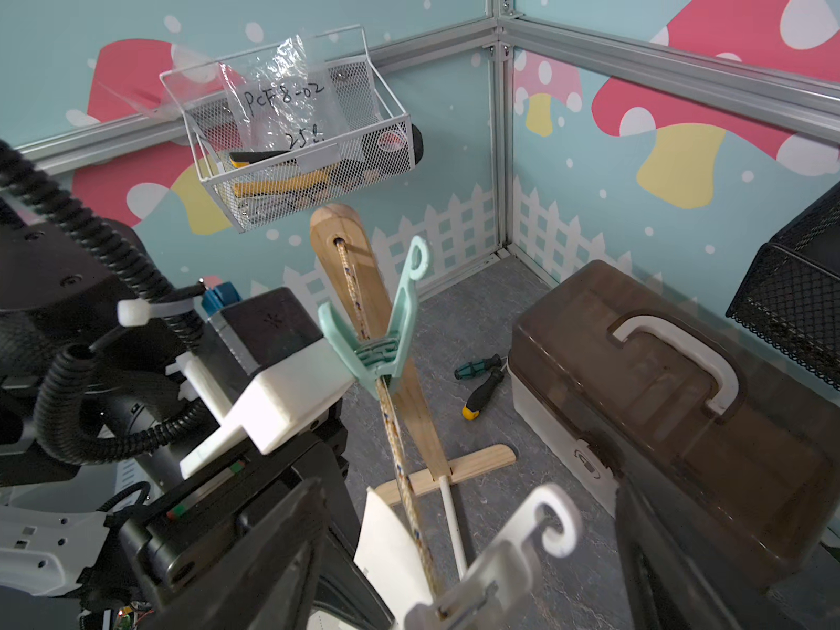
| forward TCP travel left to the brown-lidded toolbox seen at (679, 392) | 22 cm |
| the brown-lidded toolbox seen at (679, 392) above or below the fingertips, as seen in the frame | Above |
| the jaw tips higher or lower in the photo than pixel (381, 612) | Higher |
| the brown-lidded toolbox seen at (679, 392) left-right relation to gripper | Right |
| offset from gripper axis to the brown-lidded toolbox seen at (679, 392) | Right by 22 cm, down by 15 cm |
